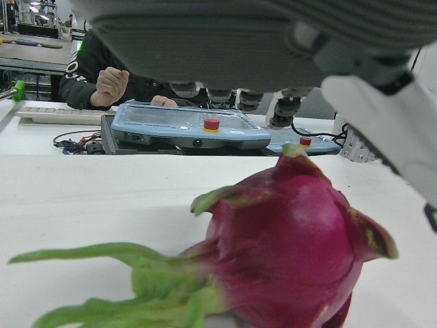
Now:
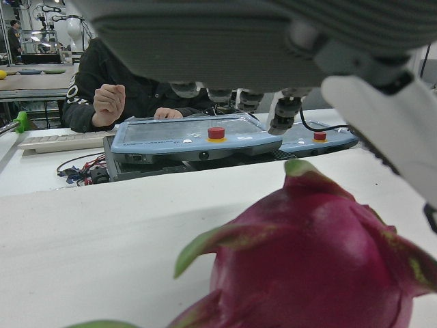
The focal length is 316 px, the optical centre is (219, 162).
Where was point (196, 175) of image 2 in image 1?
[190, 158]
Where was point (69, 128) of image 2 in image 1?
[65, 103]
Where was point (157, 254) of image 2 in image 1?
[153, 217]
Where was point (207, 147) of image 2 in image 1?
[202, 136]
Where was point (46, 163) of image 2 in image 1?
[43, 133]
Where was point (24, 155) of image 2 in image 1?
[21, 123]
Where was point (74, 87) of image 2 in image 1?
[75, 63]
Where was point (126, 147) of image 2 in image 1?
[126, 126]
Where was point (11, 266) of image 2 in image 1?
[23, 212]
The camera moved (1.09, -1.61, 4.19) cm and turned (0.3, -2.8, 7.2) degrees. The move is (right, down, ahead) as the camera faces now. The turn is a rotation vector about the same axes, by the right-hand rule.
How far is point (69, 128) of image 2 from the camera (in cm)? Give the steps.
Same point in image 1: (65, 103)
Lens distortion: small
Corrected for the turn = (65, 103) rotated by (-0.3, 2.8, -7.2) degrees = (78, 124)
Shift in x = 78 − 69 = 9 px, too small to triangulate
Estimated depth ≈ 102.3 cm
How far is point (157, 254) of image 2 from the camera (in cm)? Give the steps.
Same point in image 1: (153, 217)
Lens distortion: small
Corrected for the turn = (153, 217) rotated by (-0.3, 2.8, -7.2) degrees = (176, 225)
Shift in y = 225 − 254 = -29 px
Pixels from centre = 225 − 162 = 63 px
Depth = (focal length × move down − pixels from centre × move ahead) ÷ shift = (316 × (-1.61) − 63 × 4.19) ÷ (-29) = (-508.76 − 263.97) ÷ (-29) = -772.73 ÷ (-29) = 26.6 cm
